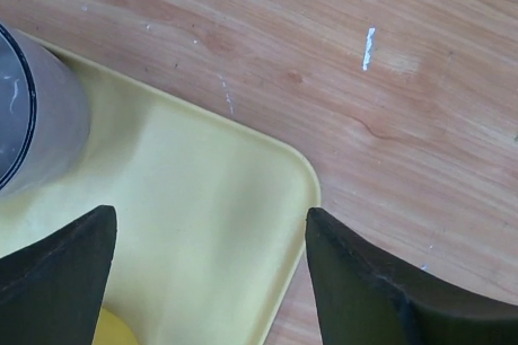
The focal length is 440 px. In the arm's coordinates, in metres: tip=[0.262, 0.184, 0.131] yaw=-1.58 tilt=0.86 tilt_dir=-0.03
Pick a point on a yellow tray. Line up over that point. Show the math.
Yellow tray: pixel (210, 195)
Going straight down, the gripper lands at: (212, 194)
Error right in the image ≈ -0.001 m
Error up in the image ≈ 0.000 m
Image right, in the arm's axes = (cos(yaw), sin(yaw)) = (cos(-1.58), sin(-1.58)) = (-0.009, -1.000)
Image up, in the arm's axes = (-sin(yaw), cos(yaw)) = (1.000, -0.009)
Move = error right * image right + error up * image up = -0.001 * (-0.009, -1.000) + 0.000 * (1.000, -0.009) = (0.000, 0.001) m
New position = tip + move = (0.262, 0.184) + (0.000, 0.001) = (0.262, 0.185) m
Distance to move = sqrt(0.000^2 + 0.001^2) = 0.001 m
Lined up before moving (within 0.02 m)? 0.001 < 0.02, so yes
